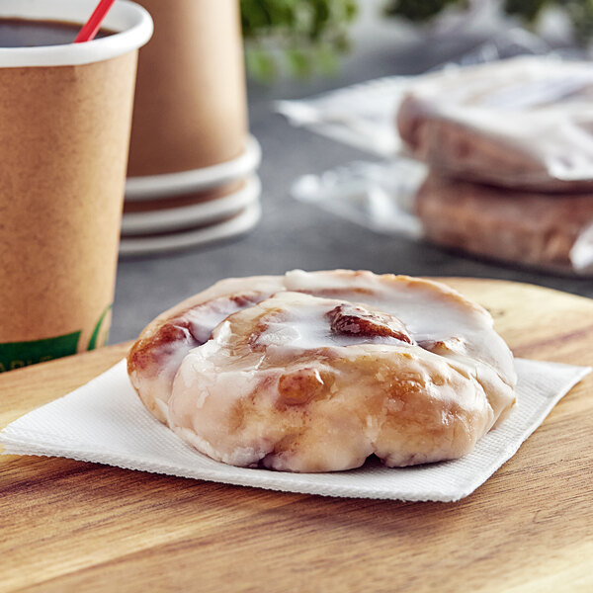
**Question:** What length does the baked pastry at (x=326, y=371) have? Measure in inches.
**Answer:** About 4.1 inches.

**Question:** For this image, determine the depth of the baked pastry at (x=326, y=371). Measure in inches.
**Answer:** About 15.0 inches.

